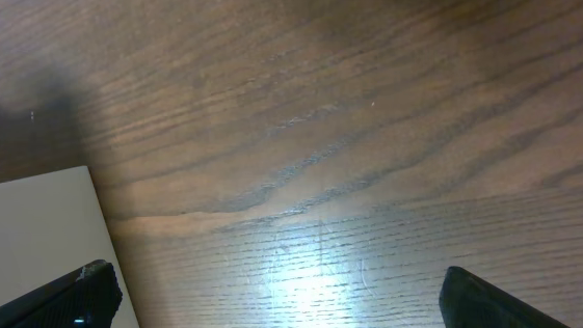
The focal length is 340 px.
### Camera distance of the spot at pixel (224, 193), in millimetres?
Roughly 223 mm

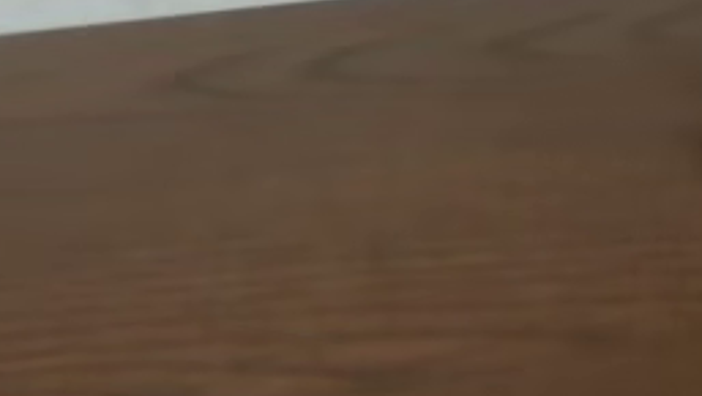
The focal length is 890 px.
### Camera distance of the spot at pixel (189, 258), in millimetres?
Roughly 396 mm

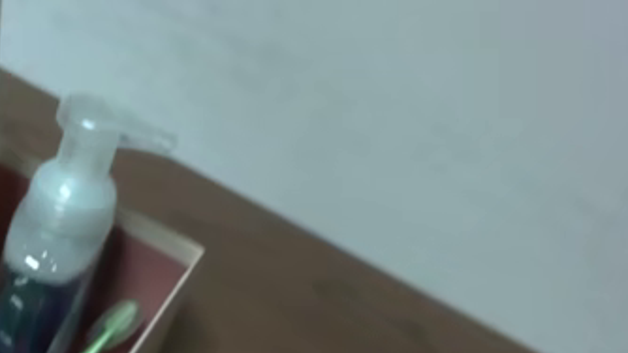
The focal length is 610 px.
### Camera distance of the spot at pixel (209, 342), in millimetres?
Roughly 418 mm

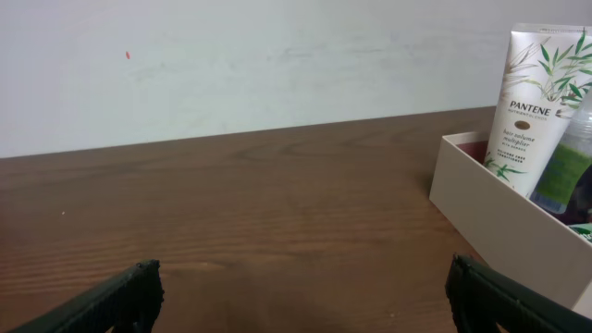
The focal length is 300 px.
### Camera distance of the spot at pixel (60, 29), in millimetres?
Roughly 478 mm

